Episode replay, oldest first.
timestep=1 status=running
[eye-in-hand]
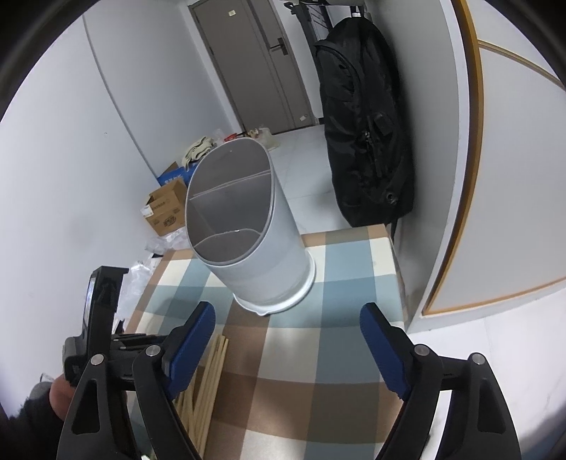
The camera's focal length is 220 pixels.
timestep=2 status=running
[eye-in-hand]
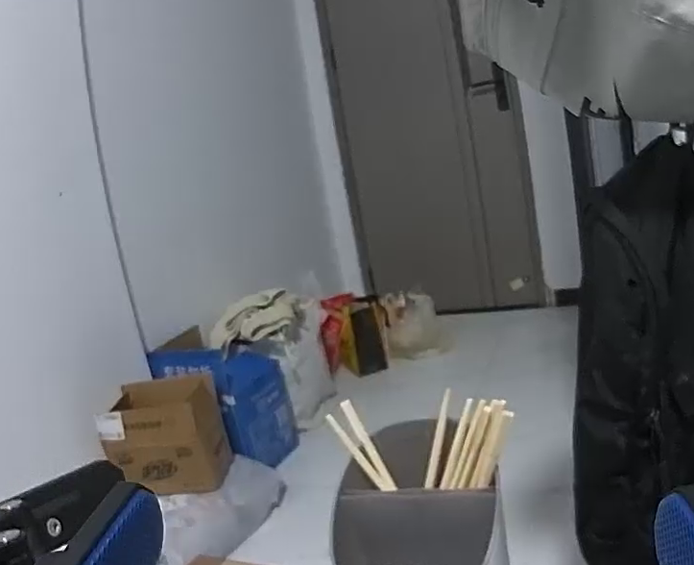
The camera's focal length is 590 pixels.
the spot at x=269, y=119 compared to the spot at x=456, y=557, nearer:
the spot at x=456, y=557
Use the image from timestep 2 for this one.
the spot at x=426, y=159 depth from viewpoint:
256.5 cm
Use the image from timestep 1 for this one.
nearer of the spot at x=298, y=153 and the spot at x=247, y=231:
the spot at x=247, y=231
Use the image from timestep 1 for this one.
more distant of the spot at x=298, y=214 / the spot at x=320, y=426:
the spot at x=298, y=214
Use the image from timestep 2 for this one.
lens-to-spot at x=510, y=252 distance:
252.3 cm
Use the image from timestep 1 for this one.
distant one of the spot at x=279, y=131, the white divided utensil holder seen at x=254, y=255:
the spot at x=279, y=131
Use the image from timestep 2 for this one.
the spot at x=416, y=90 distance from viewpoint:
250.1 cm
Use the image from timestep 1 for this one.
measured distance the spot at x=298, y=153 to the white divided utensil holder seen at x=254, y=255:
164.2 cm
